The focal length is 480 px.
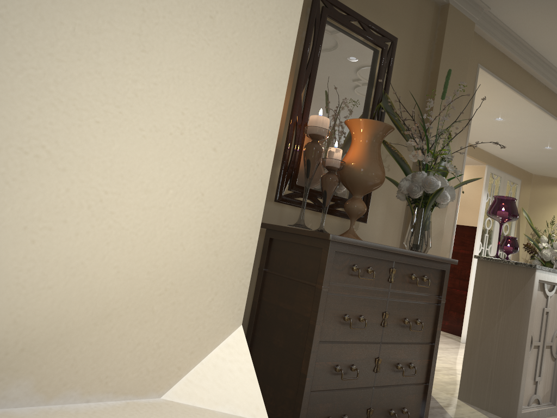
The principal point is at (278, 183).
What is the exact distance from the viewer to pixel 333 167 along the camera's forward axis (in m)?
2.02

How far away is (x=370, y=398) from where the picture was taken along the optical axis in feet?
6.20

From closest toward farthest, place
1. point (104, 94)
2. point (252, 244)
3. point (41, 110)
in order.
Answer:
point (41, 110) < point (104, 94) < point (252, 244)

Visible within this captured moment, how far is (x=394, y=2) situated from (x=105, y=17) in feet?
8.01

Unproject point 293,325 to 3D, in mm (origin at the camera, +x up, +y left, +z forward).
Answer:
(-525, -55, 1782)

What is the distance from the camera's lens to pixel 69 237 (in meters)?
0.39

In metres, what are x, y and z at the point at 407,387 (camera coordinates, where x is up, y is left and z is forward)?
(-0.86, -0.55, 2.03)

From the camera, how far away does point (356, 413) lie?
72.5 inches

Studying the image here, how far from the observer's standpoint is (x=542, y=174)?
5.86 metres

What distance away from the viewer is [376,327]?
190 cm

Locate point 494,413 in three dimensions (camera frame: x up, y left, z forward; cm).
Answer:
(-130, -122, 273)

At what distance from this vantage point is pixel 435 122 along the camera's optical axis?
2739 mm

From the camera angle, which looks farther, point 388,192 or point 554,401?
point 554,401

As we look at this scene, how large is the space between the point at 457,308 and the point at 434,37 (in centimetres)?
383

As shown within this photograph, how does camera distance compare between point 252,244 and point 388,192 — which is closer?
point 252,244

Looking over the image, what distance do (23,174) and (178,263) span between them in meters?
0.15

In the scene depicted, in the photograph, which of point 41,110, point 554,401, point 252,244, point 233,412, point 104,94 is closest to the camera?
point 41,110

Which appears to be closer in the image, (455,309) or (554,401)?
(554,401)

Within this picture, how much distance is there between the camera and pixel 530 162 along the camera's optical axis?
212 inches

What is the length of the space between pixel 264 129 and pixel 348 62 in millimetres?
1976

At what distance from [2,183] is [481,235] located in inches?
217

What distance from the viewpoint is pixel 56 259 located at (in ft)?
1.27

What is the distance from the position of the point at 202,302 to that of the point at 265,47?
10.5 inches
